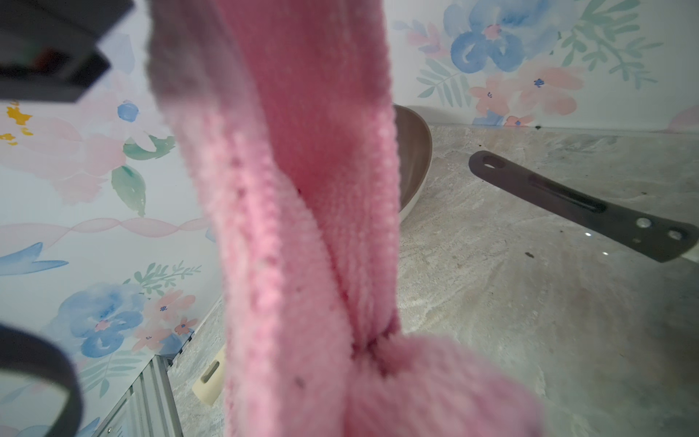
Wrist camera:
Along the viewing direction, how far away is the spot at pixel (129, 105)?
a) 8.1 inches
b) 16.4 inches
b
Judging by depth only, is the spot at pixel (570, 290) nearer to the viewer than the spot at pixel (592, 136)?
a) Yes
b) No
a
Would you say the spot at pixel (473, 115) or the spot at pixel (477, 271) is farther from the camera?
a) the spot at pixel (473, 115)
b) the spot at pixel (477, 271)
a
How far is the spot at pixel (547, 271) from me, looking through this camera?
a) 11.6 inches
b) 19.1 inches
a
